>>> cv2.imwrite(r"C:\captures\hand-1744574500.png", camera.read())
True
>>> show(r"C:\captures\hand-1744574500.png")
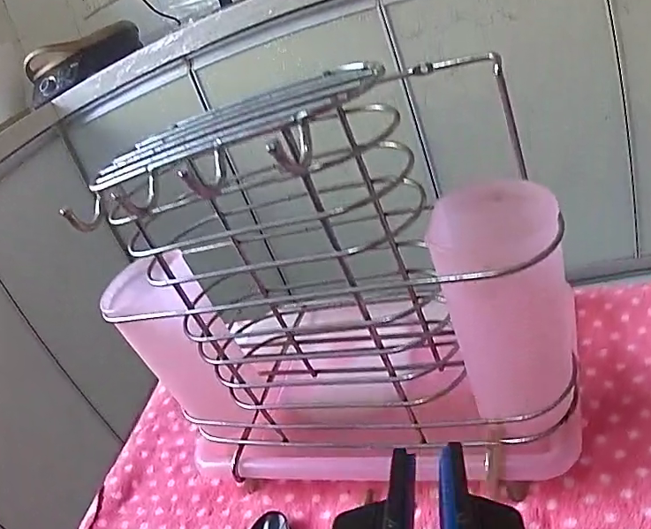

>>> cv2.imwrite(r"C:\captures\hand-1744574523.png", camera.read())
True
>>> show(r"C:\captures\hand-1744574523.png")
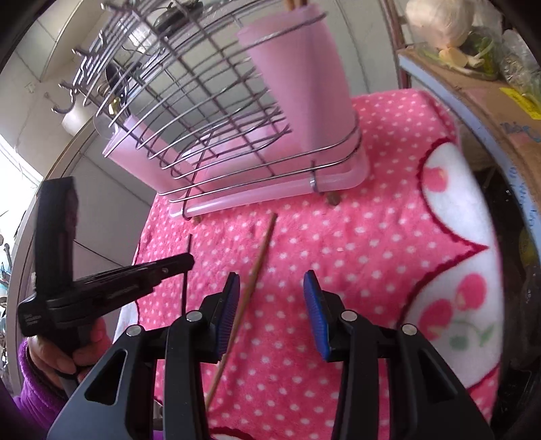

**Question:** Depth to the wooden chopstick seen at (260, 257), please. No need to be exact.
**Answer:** It's 21 centimetres away.

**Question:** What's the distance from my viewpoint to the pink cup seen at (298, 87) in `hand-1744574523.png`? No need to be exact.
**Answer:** Around 11 centimetres.

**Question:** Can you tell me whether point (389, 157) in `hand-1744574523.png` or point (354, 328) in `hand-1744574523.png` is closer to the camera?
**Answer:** The nearer one is point (354, 328) in `hand-1744574523.png`.

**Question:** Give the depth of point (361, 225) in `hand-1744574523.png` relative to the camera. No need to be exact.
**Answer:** Its depth is about 18 centimetres.

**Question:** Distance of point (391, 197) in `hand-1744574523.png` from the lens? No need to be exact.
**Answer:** The camera is 17 centimetres from point (391, 197) in `hand-1744574523.png`.

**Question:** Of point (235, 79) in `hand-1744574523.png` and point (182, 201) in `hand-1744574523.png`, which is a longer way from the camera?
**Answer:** Point (235, 79) in `hand-1744574523.png` is the more distant one.

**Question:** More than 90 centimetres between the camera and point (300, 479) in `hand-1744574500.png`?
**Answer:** No.

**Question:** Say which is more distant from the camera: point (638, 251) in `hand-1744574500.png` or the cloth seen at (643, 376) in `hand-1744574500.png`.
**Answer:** Point (638, 251) in `hand-1744574500.png`, by depth.

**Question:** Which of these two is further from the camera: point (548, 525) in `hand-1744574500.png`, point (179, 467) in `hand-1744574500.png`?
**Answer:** Point (179, 467) in `hand-1744574500.png` is more distant.

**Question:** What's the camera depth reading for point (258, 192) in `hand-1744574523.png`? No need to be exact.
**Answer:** It's roughly 21 centimetres from the lens.

